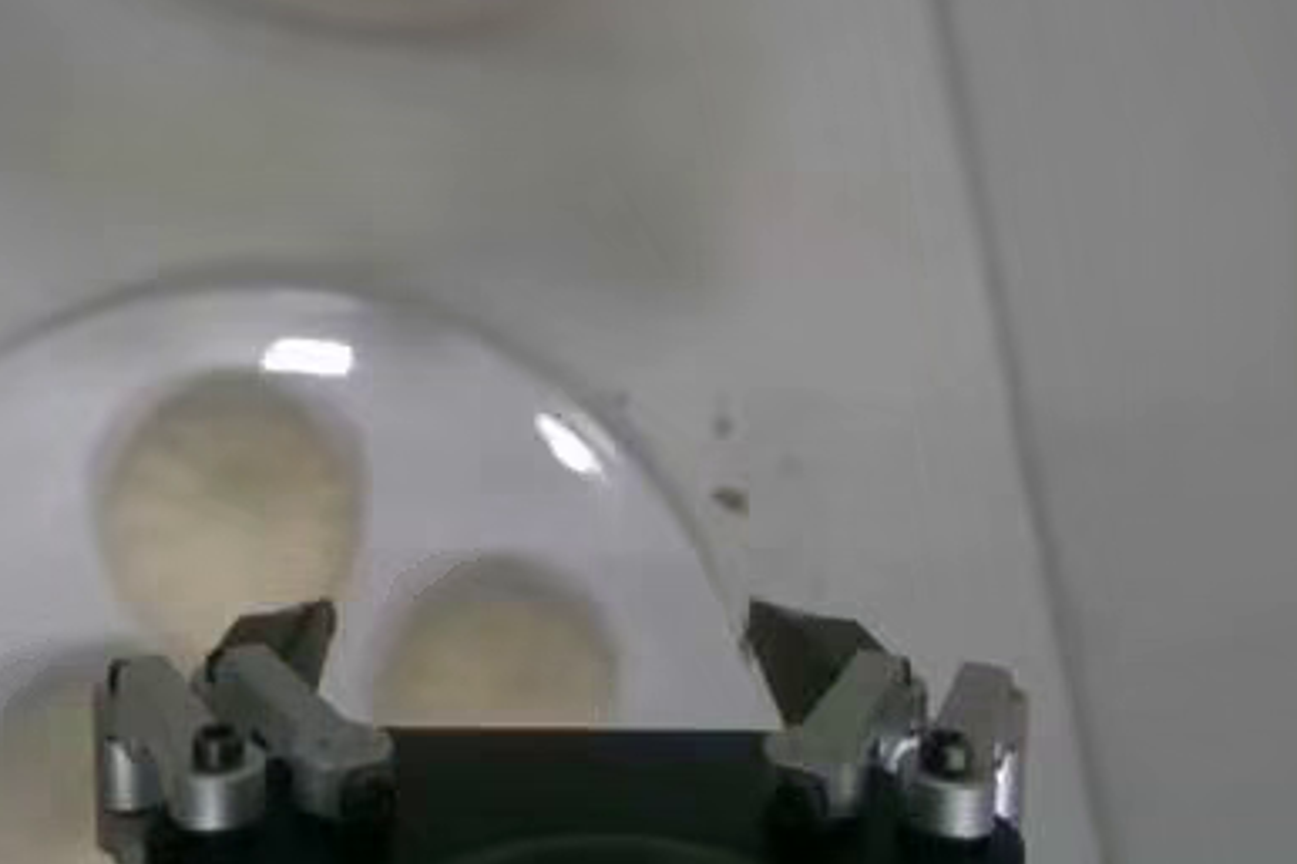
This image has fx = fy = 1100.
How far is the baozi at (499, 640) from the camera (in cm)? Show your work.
Actual size ≈ 7.6 cm
Endpoints: (388, 640), (613, 640)
Apparent size = 613 - 388 = 225 px
Depth = focal length × actual size / apparent size = 1100 × 7.6 / 225 = 37.2 cm
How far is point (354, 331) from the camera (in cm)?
36.6
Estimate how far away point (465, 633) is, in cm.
36.0
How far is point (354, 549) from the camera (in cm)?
35.5
